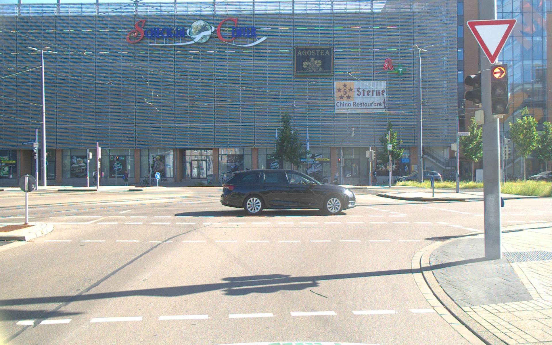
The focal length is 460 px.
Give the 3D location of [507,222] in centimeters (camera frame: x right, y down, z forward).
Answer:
(677, 149, 1387)

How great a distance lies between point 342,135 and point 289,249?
178 ft

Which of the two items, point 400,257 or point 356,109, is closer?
point 400,257

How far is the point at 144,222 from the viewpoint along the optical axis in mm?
12970

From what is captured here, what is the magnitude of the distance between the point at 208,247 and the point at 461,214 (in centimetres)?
1020

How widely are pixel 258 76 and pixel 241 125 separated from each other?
22.0 ft

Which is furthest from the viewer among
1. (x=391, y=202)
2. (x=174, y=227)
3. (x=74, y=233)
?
(x=391, y=202)

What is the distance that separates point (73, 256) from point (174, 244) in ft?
6.94

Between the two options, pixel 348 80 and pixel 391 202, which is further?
pixel 348 80

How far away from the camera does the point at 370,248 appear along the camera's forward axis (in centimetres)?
943

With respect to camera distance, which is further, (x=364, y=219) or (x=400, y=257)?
(x=364, y=219)

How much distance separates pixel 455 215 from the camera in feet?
50.8

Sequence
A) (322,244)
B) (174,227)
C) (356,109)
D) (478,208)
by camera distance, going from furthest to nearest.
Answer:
(356,109) → (478,208) → (174,227) → (322,244)

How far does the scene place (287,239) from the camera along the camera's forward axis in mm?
10443

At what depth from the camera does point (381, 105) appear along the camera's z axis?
62.3 metres

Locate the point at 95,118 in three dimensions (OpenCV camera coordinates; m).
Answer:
(-25.20, -6.69, 63.03)

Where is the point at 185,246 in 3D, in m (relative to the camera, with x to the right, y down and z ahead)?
(-1.89, 1.45, 9.19)

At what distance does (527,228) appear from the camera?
12.0 m

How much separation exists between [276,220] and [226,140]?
163ft

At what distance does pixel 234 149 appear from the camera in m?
63.3

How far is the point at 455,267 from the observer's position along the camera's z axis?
741 cm

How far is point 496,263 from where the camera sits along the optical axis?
24.7 feet

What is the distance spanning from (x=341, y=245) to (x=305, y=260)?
74.1 inches
